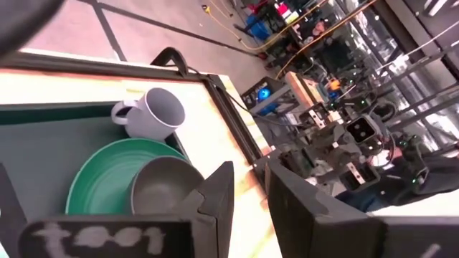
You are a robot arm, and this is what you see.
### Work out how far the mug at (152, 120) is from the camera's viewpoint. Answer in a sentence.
The distance between the lens and the mug at (152, 120) is 40.3 cm.

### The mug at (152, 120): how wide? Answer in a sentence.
From the image, the width of the mug at (152, 120) is estimated at 11.6 cm.

